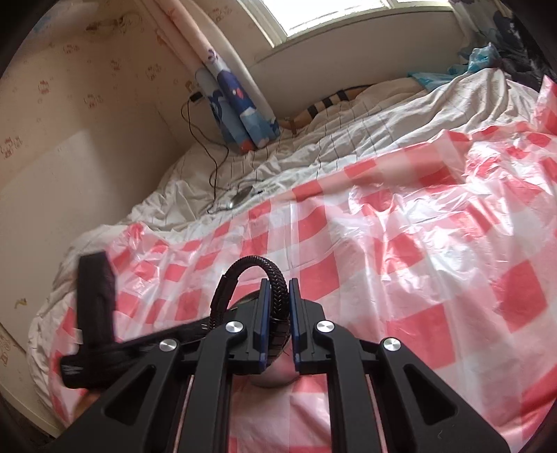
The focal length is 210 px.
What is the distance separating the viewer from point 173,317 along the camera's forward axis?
0.32 meters

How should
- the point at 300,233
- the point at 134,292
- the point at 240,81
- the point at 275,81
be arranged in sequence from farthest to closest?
the point at 275,81 → the point at 240,81 → the point at 134,292 → the point at 300,233

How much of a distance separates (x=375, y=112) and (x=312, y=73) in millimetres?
397

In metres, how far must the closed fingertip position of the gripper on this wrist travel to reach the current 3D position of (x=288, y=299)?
0.01

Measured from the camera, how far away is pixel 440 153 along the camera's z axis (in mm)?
261

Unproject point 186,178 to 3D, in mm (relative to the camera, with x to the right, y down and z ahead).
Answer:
(-369, -219, 770)

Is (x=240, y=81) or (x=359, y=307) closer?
(x=359, y=307)

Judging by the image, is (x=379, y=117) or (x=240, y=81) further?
(x=240, y=81)

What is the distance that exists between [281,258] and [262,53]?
96.3 cm

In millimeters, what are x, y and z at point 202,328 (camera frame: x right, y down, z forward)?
(-57, 70, 142)

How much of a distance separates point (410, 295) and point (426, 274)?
0.089 feet

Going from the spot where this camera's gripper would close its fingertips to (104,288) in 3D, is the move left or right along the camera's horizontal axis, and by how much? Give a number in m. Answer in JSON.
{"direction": "left", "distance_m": 0.142}

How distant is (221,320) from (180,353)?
8.7cm

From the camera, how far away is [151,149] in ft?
3.05

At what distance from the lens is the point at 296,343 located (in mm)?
71

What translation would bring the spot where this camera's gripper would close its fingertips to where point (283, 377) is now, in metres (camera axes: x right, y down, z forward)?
(0.002, 0.095, 0.034)

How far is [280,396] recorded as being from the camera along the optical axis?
0.16 m

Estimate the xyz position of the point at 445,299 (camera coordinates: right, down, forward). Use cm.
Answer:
(14.4, 5.7, 13.8)

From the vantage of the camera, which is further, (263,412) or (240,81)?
(240,81)

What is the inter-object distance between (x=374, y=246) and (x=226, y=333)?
20.4cm

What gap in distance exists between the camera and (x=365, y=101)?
0.64 m

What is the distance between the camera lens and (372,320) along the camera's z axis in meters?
0.15

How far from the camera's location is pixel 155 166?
3.078ft

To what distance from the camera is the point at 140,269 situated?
0.45m

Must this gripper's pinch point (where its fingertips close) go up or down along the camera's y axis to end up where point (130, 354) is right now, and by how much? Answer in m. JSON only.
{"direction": "down", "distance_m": 0.041}

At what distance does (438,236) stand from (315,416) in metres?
0.22

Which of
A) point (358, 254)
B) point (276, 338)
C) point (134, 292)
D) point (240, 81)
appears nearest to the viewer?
point (276, 338)
